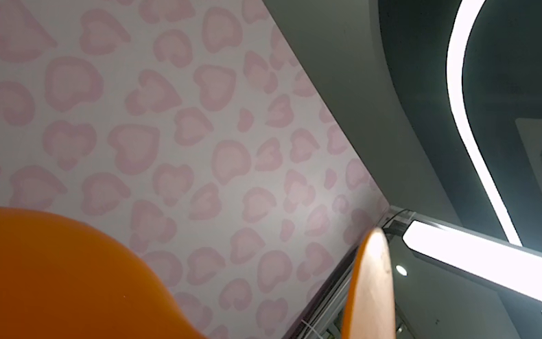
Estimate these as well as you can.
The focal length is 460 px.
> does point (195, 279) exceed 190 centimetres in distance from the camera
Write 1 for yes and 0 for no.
0
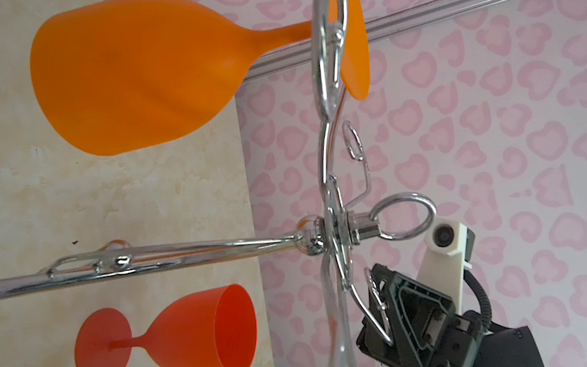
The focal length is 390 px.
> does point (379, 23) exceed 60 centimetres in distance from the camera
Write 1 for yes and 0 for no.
1
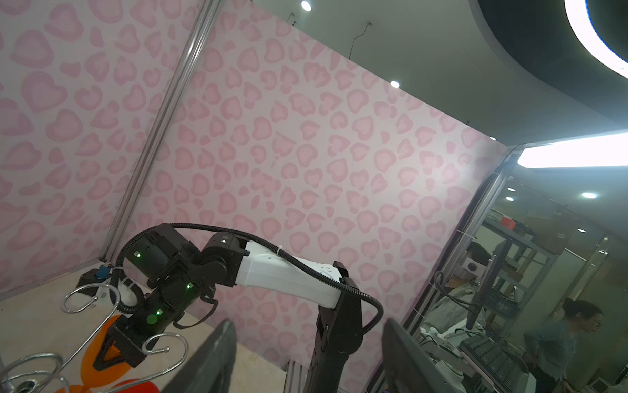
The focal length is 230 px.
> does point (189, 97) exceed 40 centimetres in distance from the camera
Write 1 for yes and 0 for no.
1
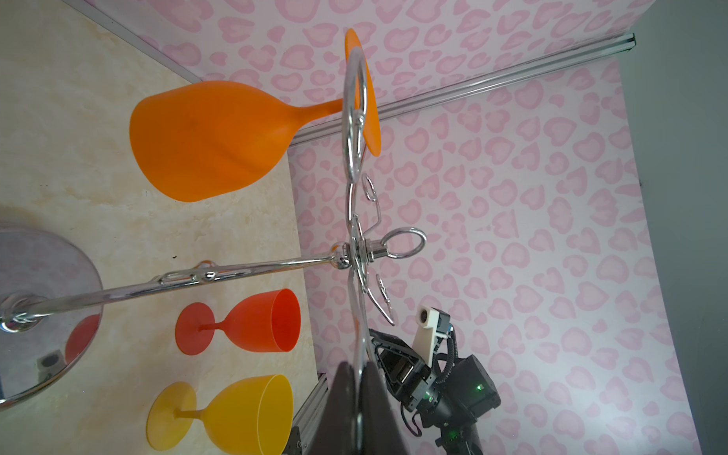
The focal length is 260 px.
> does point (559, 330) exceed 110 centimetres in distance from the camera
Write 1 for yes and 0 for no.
0
